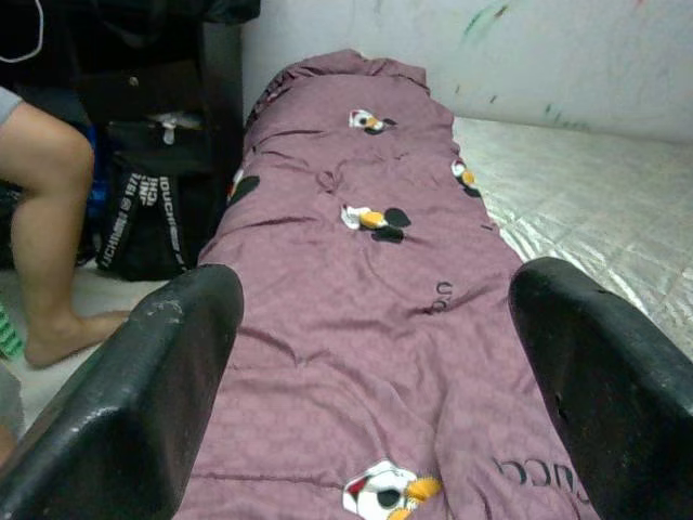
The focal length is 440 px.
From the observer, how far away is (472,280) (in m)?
0.647

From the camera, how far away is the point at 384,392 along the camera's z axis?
0.465 meters

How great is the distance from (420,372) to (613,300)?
1.474 ft

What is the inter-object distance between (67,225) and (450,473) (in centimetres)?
82.0

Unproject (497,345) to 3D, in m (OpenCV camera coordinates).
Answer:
(0.184, 0.108, 0.548)

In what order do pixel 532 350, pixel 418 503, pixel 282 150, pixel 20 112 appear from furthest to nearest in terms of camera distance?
pixel 282 150, pixel 20 112, pixel 418 503, pixel 532 350

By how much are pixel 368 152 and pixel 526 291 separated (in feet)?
3.034

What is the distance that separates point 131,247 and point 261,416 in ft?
2.690

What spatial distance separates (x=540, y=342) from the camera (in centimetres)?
8.8

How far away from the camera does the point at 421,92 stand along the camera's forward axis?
1238mm

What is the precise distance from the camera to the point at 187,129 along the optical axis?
1070 millimetres

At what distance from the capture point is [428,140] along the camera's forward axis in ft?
3.576

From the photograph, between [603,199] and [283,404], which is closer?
[283,404]

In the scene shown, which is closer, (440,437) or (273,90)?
(440,437)

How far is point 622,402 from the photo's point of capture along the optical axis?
63mm

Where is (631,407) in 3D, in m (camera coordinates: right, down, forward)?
(0.039, 0.021, 0.061)

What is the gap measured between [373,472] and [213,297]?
362mm

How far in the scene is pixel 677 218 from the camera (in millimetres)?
975

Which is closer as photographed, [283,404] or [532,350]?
[532,350]

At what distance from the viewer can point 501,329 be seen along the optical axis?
1.878 ft

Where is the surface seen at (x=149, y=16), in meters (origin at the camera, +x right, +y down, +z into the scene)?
(-0.398, -0.482, 0.877)

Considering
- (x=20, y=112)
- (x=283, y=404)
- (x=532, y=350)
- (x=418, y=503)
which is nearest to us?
(x=532, y=350)

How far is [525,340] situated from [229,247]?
2.064 feet
